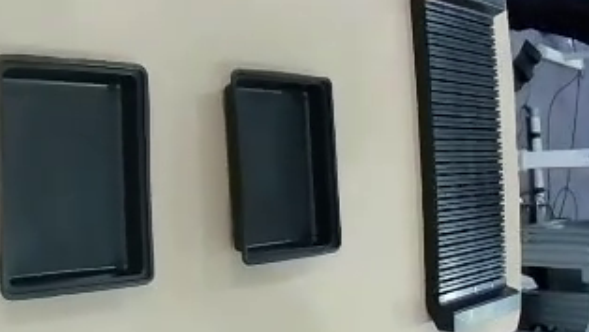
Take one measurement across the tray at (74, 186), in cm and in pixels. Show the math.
True span ~ 18.9 cm
Opposite edges: (71, 61), (76, 291)
Apparent span = sqrt((76 - 71)**2 + (291 - 61)**2) = 230 px
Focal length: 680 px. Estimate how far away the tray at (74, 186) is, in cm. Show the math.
Distance = focal length * true span / apparent span = 680 * 18.9 / 230 = 55.9 cm
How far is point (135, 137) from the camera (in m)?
0.57
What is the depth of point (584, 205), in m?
3.16
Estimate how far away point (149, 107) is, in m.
0.57
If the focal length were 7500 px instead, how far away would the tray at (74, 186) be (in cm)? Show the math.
Distance = focal length * true span / apparent span = 7500 * 18.9 / 230 = 616.3 cm
